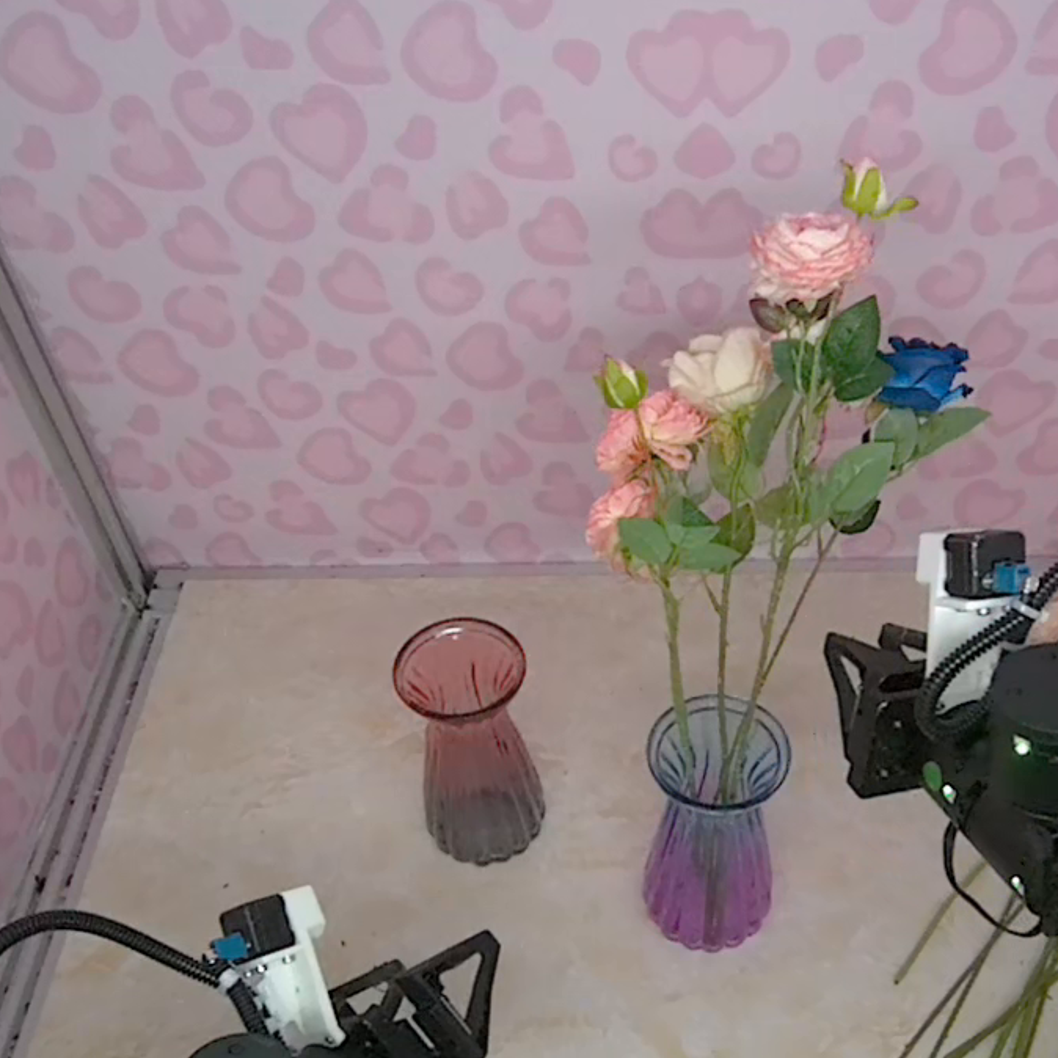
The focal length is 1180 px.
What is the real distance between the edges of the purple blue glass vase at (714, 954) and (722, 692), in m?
0.237
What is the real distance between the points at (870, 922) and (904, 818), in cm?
11.2
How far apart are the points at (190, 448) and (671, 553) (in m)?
0.618
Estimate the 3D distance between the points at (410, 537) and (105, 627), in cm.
33.6
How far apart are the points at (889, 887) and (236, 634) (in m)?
0.685
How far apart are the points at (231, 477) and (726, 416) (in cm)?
61.7
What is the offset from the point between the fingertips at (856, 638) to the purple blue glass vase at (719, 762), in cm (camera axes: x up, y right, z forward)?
-8.7, -6.8, 17.7
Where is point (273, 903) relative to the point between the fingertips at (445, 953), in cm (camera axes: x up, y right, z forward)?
4.8, -8.3, -8.4
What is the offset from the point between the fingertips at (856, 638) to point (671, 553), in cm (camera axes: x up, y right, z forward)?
5.7, -10.7, 6.8
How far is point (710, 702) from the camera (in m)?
0.845
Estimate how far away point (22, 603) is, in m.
1.079
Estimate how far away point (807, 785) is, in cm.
106.7
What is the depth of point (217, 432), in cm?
113.5
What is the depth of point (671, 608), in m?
0.792
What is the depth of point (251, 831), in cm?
103.9
